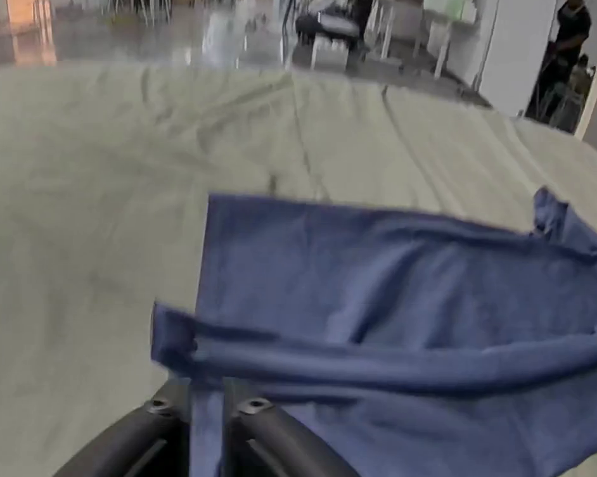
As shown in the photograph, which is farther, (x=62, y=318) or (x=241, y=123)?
(x=241, y=123)

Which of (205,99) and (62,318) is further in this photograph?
(205,99)

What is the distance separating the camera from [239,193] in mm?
387

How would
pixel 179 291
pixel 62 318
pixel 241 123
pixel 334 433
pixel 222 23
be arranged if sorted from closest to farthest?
pixel 334 433, pixel 62 318, pixel 179 291, pixel 241 123, pixel 222 23

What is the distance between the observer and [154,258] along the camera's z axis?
0.288 m

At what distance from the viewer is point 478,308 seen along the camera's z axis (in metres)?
0.323

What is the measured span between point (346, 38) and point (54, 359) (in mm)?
4056

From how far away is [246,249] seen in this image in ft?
1.023

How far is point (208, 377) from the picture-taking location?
19.7cm

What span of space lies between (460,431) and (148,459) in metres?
0.223

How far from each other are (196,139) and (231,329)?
0.329 m

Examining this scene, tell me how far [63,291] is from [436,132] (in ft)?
2.247

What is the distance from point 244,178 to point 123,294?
210 millimetres

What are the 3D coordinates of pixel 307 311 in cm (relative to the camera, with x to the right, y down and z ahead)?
(0.8, 5.6, 27.9)

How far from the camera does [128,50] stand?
303.0cm

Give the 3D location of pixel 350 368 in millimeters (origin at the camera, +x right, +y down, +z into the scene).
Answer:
(35, 81, 220)

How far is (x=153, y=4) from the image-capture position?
4.258 metres

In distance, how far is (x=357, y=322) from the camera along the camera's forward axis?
0.272m

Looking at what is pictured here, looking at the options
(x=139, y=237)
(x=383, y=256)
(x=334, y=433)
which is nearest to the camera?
(x=334, y=433)

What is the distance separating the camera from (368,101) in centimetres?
74.7

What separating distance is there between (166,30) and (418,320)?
4778mm

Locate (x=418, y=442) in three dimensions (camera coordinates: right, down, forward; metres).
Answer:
(0.083, 0.128, 0.205)

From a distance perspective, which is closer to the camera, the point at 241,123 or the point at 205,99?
the point at 241,123
